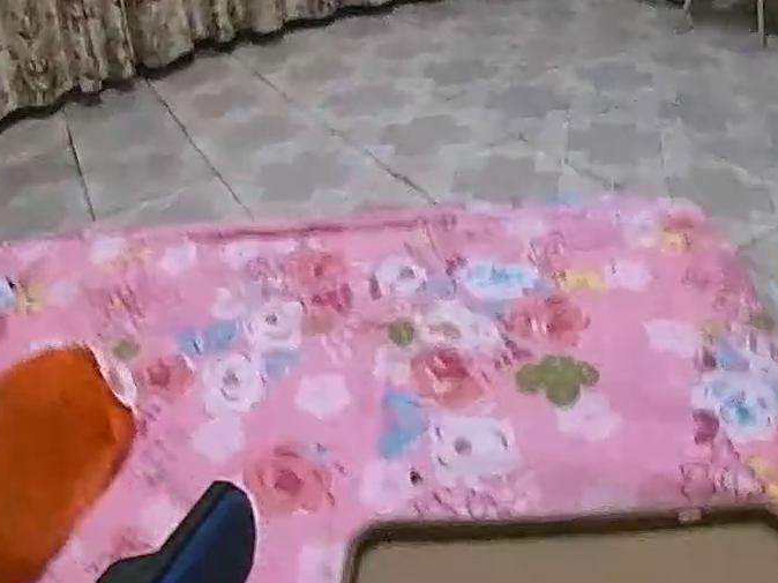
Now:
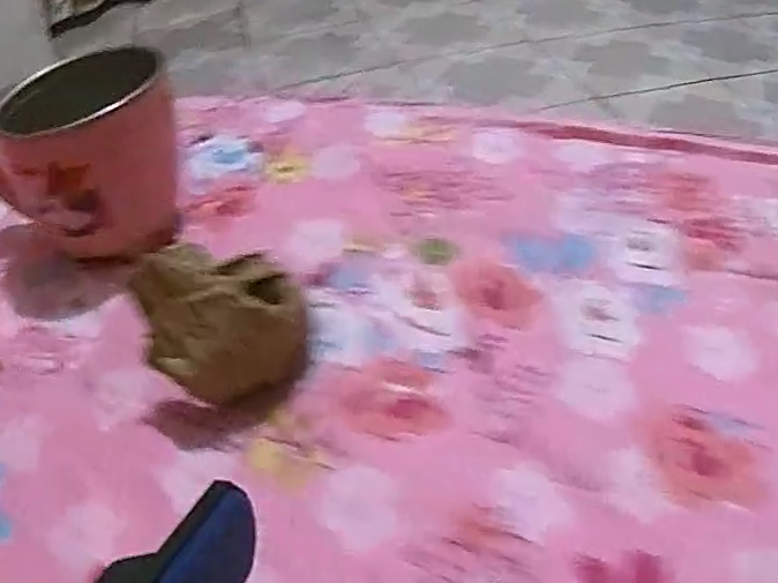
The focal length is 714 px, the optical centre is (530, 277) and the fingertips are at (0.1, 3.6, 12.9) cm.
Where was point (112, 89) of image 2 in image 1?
out of view
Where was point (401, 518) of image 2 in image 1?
[82, 545]
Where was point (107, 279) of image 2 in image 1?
out of view
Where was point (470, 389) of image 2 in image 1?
[135, 449]
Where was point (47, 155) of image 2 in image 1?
out of view
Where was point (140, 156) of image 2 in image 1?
out of view
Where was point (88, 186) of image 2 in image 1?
out of view
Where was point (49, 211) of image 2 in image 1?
out of view
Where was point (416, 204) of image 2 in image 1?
[115, 315]
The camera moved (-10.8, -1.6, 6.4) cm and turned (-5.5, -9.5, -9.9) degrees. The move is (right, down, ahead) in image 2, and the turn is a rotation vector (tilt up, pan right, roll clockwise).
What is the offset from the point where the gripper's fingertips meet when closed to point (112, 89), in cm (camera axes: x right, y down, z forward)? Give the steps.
Same point in image 1: out of view, so can't triangulate
Depth: about 25.9 cm
Right of the camera: about -17.8 cm
Down from the camera: about -8.0 cm
From the fingertips = (right, down, depth) - fingertips = (-17.8, -8.0, 25.9) - (0.1, 3.6, 12.9) = (-17.9, -11.6, 13.0) cm
Between the fingers? no
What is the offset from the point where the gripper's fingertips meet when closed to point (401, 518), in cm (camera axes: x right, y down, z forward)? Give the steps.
Same point in image 1: (82, 545)
Lens distortion: too large to triangulate
Depth: about 18.5 cm
Right of the camera: about -3.5 cm
Down from the camera: about 6.6 cm
From the fingertips = (right, down, depth) - fingertips = (-3.5, 6.6, 18.5) - (0.1, 3.6, 12.9) = (-3.6, 3.0, 5.6) cm
Between the fingers? no
